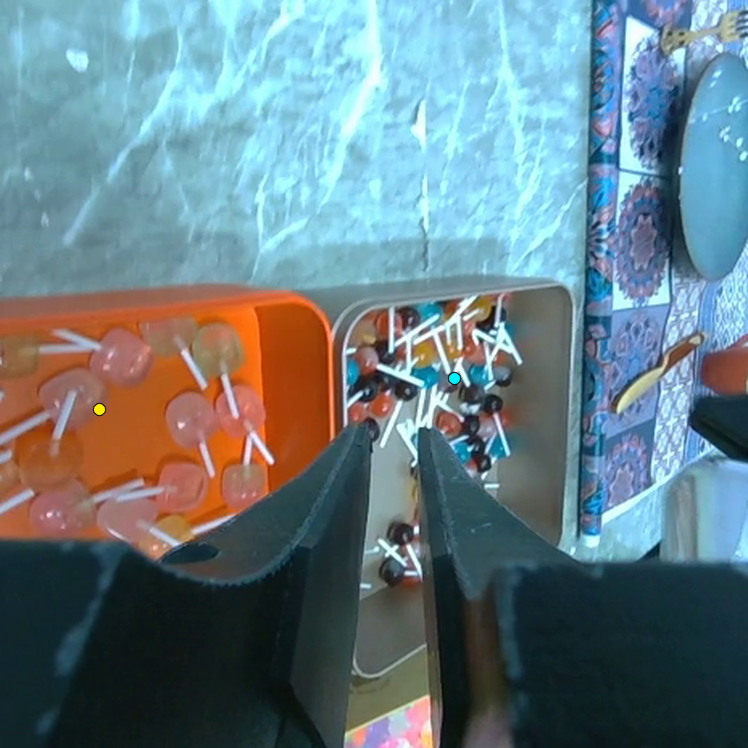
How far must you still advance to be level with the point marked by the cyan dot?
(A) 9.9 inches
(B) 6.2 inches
(B) 6.2 inches
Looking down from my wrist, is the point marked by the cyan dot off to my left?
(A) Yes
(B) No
(B) No
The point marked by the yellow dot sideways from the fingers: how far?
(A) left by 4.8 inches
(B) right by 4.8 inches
(A) left by 4.8 inches
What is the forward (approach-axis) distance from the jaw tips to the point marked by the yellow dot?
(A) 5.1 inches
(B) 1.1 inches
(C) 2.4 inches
(C) 2.4 inches
